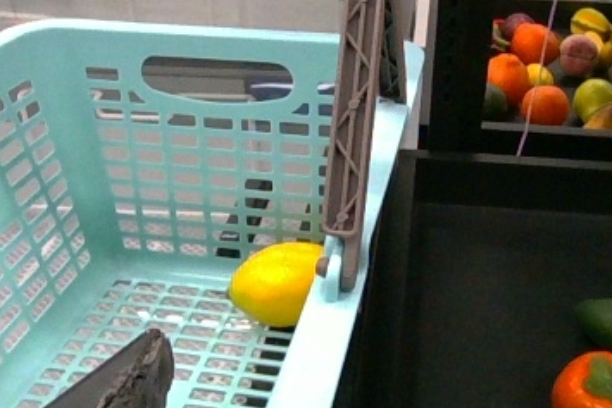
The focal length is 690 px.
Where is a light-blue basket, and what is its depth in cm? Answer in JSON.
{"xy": [38, 224], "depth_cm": 46.2}
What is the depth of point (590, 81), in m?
1.172
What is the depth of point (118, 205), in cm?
51.0
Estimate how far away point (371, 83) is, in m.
0.215
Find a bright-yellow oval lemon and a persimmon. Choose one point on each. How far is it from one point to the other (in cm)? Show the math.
Bright-yellow oval lemon: at (276, 283), depth ~ 45.1 cm
Persimmon: at (604, 400), depth ~ 57.2 cm
Gap across the image ~ 27.7 cm
Depth gap = 57.2 - 45.1 = 12.1 cm
Distance = sqrt(gap across the image**2 + depth gap**2) = sqrt(27.7**2 + 12.1**2) = 30.2 cm
